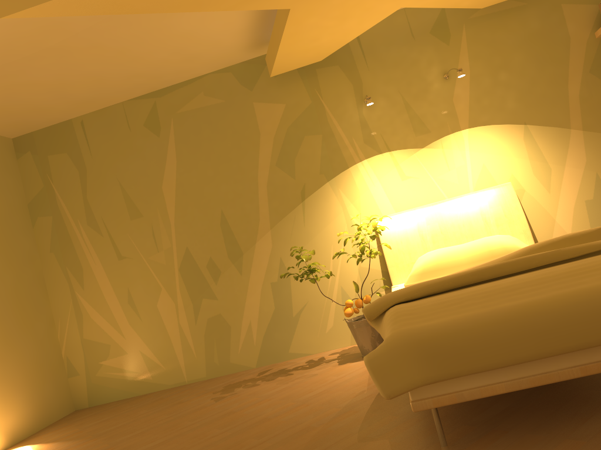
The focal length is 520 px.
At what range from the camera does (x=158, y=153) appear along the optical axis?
4.30m

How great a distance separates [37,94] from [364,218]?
259 centimetres

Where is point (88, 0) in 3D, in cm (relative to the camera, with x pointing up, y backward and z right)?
(104, -242, -98)

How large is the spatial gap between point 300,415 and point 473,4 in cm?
297

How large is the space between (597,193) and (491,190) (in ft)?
2.44

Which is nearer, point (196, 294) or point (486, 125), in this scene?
point (486, 125)

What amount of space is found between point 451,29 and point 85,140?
122 inches

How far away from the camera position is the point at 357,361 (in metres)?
3.40

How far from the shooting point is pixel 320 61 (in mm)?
4093

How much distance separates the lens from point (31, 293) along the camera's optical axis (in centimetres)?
424

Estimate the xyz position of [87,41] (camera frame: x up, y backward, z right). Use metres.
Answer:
(1.15, -3.25, -1.33)

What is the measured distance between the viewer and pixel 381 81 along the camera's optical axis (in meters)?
4.01

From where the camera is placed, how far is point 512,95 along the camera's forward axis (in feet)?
12.6

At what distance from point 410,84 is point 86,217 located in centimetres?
286

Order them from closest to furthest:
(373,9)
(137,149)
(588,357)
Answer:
(588,357) → (373,9) → (137,149)

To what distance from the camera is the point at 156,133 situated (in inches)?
169

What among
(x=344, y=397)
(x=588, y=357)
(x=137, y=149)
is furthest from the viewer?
(x=137, y=149)

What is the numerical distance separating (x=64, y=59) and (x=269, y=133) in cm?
153

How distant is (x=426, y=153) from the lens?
394 centimetres

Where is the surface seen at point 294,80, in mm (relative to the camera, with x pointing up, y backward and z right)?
(1146, -4124, -49)

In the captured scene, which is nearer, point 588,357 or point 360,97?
point 588,357

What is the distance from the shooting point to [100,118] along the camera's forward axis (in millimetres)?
4389

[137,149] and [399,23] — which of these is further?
[137,149]
